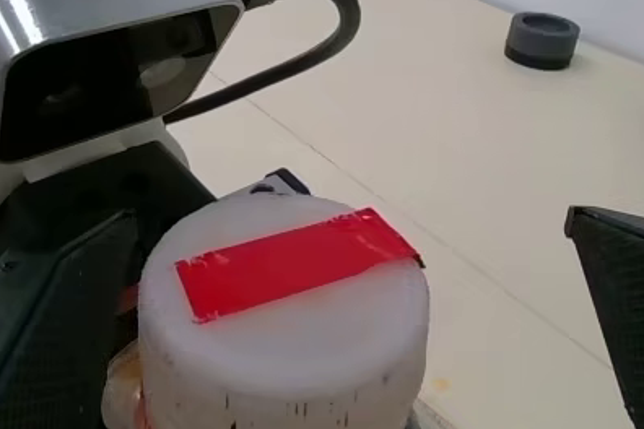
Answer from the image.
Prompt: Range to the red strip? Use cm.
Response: 9 cm

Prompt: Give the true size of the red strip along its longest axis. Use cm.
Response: 3 cm

